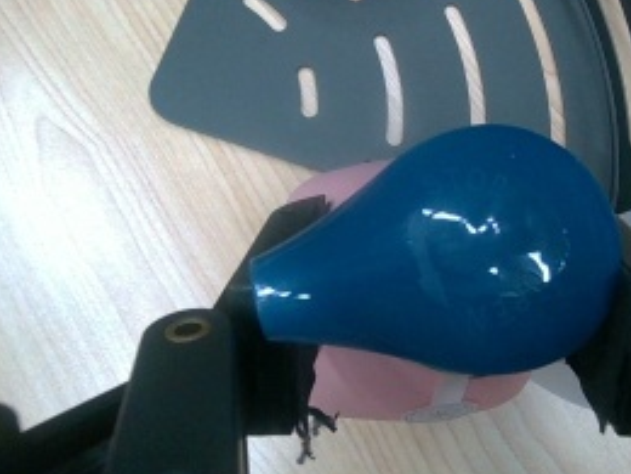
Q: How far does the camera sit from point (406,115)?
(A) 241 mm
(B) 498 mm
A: A
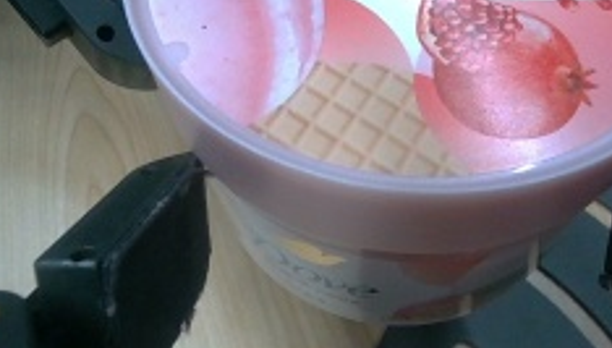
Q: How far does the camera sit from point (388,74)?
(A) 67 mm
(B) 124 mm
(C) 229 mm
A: A
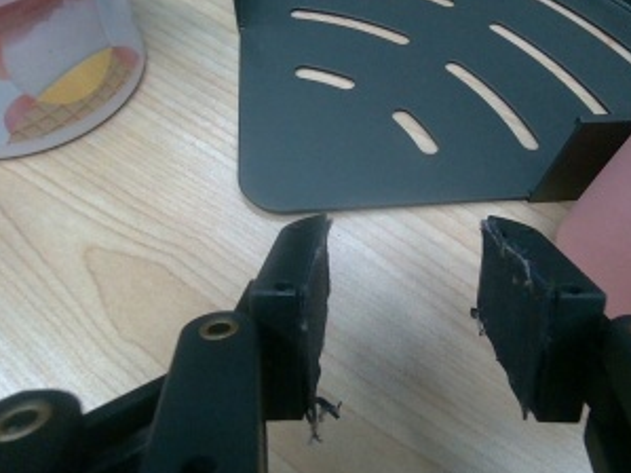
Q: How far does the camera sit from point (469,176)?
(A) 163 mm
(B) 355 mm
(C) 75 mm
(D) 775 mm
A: A
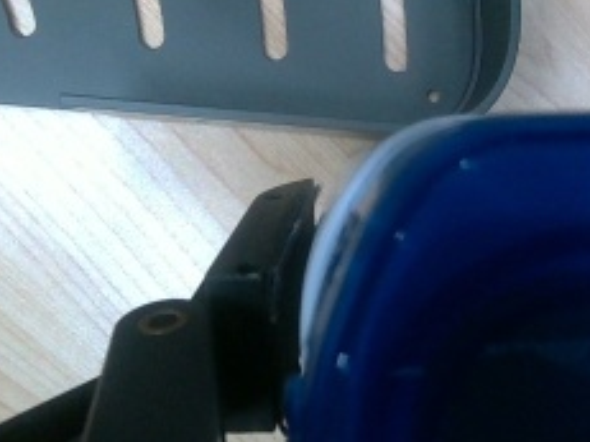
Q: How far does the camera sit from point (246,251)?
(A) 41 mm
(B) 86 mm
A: B
